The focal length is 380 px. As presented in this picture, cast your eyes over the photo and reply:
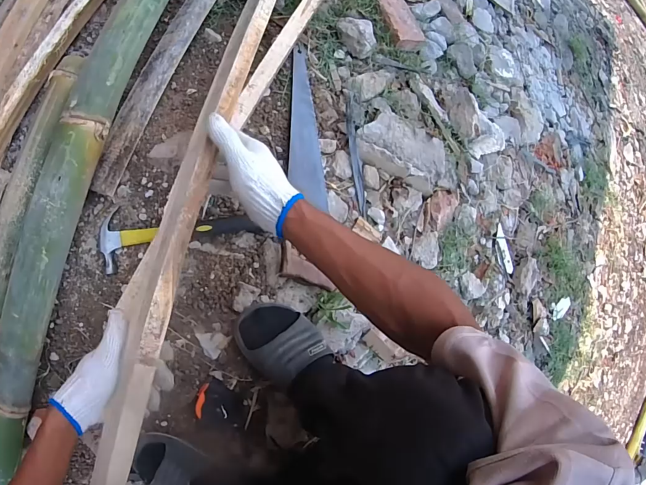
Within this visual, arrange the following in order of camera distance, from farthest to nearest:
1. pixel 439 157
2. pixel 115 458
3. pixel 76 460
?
pixel 439 157, pixel 76 460, pixel 115 458

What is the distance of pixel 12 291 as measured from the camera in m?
0.355

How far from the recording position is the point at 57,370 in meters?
0.447

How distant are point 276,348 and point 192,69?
0.461 metres

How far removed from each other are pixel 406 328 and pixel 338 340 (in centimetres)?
24.2

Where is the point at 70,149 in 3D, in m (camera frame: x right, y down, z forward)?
(-0.304, -0.123, 0.384)

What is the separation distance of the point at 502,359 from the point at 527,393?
5.2 cm

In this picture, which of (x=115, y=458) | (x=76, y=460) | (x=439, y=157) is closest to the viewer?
(x=115, y=458)

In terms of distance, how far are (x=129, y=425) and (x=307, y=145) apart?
47.6 cm

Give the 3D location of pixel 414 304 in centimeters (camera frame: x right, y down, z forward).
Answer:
(9.6, 6.1, 37.9)

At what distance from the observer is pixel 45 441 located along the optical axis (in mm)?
266

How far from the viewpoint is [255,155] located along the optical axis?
16.21 inches

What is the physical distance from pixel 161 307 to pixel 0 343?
251 mm

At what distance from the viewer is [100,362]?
0.337 metres

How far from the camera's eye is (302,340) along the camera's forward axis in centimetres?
53.9

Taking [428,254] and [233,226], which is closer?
[233,226]

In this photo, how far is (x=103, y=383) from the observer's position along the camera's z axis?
33.5cm

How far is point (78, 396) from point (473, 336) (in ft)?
1.284

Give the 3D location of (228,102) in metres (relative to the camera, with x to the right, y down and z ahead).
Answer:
(-0.109, -0.174, 0.437)

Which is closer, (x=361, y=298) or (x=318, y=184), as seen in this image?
(x=361, y=298)

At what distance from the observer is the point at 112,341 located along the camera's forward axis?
354mm

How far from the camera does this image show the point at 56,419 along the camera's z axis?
282 millimetres
